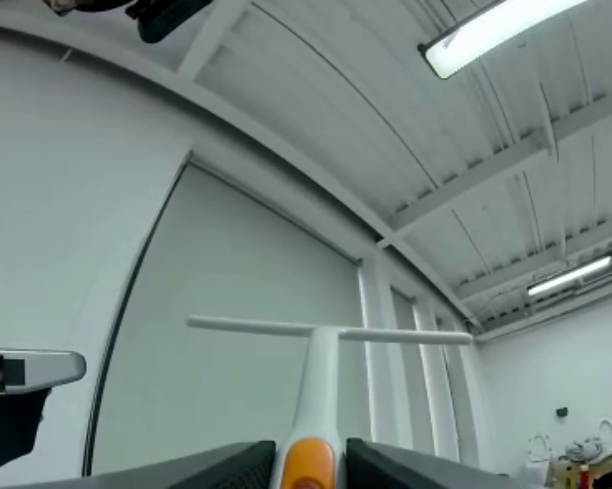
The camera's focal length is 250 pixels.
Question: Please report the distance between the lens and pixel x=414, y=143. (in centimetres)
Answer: 171.3 cm

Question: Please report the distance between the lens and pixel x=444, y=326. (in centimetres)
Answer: 280.9 cm

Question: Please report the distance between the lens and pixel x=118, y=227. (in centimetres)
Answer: 79.6 cm

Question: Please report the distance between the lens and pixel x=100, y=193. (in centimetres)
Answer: 81.1 cm

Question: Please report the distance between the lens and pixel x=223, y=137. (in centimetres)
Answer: 147.5 cm

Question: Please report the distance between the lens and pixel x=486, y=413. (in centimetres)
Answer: 257.9 cm

